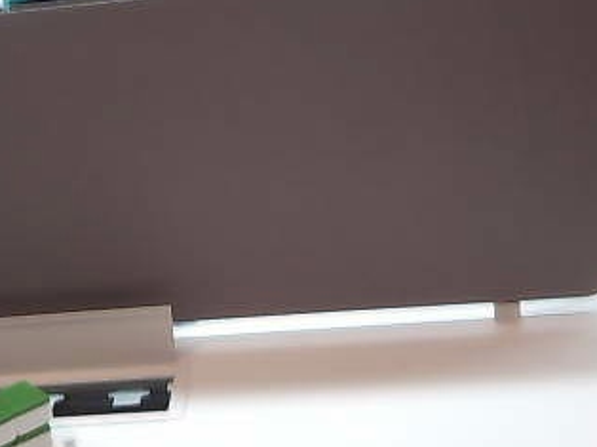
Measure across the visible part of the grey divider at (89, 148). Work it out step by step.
Real size ≈ 29.2 cm
Opposite edges: (80, 7), (100, 306)
Size in pixels = √((100 − 80)² + (306 − 7)²) = 300 px
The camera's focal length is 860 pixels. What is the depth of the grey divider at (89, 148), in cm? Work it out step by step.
Depth = focal length × real size ÷ size in pixels = 860 × 29.2 ÷ 300 = 83.7 cm
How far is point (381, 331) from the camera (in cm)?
83.7
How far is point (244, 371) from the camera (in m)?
0.79
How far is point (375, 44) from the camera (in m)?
0.76
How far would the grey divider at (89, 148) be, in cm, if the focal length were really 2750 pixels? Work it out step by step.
Depth = focal length × real size ÷ size in pixels = 2750 × 29.2 ÷ 300 = 267.7 cm
